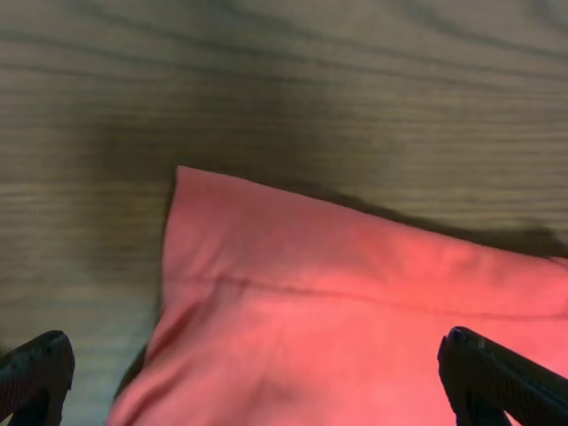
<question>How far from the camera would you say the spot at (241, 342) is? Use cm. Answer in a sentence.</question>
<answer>The depth at the spot at (241, 342) is 18.2 cm.</answer>
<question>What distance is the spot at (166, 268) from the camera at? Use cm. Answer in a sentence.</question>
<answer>The spot at (166, 268) sits 17.8 cm from the camera.</answer>
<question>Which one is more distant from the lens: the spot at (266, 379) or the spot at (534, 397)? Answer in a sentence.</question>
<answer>Of the two, the spot at (266, 379) and the spot at (534, 397), the farther is the spot at (266, 379).</answer>
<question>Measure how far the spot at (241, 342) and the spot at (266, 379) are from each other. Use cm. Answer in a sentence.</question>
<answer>The direct distance between the spot at (241, 342) and the spot at (266, 379) works out to 2.1 cm.</answer>
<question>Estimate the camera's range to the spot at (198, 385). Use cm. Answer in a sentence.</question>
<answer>Relative to the camera, the spot at (198, 385) sits at a depth of 17.5 cm.</answer>
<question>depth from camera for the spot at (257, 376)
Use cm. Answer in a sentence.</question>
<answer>In camera coordinates, the spot at (257, 376) has a depth of 18.2 cm.</answer>
